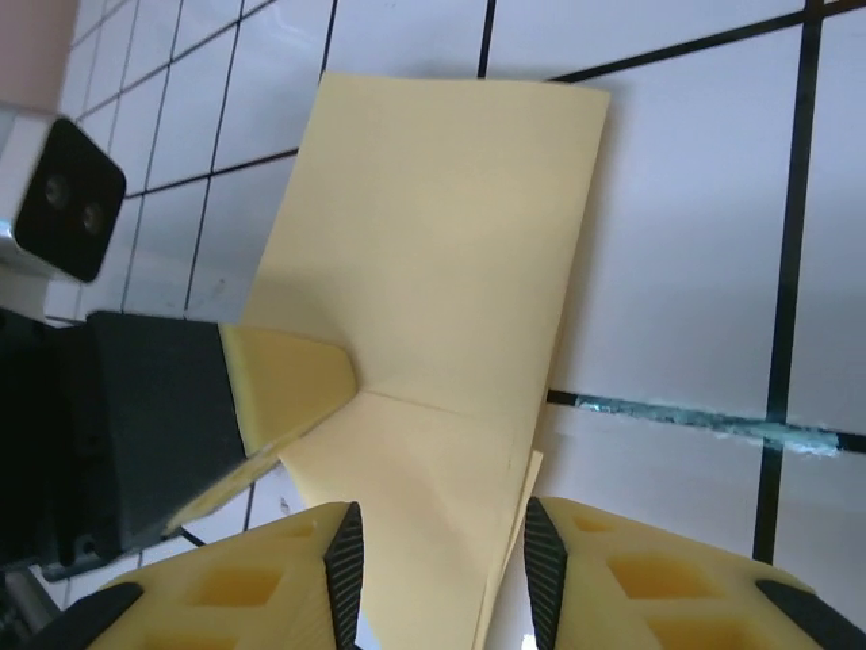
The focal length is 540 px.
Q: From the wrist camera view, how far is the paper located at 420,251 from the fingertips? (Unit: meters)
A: roughly 0.107m
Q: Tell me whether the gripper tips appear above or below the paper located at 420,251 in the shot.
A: below
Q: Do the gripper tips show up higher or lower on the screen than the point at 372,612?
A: higher
